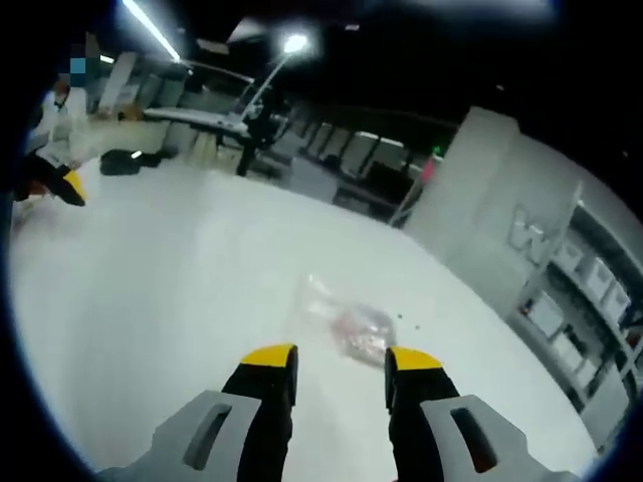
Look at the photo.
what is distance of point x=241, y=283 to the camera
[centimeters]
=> 20.6
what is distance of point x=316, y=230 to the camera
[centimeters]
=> 44.7
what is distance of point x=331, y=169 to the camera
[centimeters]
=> 220.4
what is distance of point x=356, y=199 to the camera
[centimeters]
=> 225.0
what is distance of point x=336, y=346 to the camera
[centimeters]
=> 19.7
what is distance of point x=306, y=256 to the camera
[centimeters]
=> 32.8
